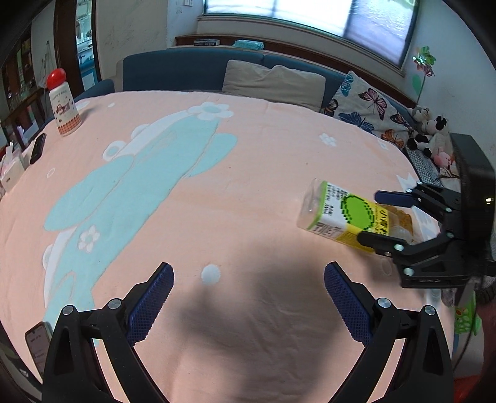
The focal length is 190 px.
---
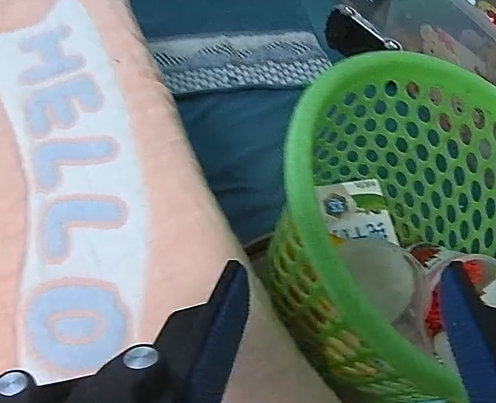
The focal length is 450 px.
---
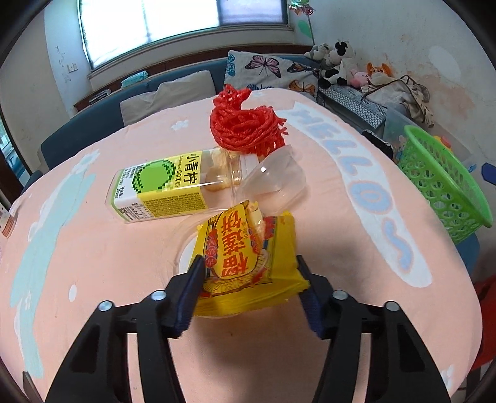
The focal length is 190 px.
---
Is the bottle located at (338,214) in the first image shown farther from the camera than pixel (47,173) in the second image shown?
no
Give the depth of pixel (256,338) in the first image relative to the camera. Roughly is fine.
15 cm
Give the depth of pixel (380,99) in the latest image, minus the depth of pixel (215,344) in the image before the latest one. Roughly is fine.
58 cm
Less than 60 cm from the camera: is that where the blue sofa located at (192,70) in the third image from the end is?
no
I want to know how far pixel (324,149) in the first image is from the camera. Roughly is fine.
33 cm
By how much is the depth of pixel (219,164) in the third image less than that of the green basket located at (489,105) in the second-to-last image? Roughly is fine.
17 cm
